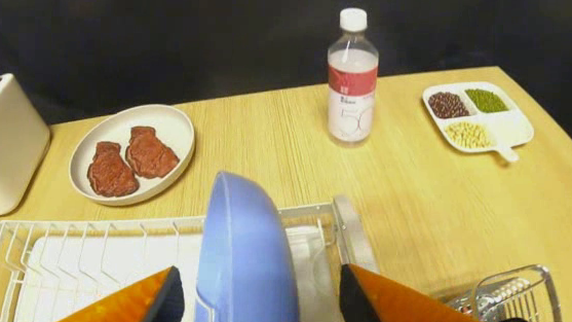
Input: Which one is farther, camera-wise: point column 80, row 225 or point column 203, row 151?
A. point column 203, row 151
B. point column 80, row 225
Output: A
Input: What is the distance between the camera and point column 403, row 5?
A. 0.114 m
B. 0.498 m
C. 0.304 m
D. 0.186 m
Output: B
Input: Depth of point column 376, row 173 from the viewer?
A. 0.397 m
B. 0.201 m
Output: A
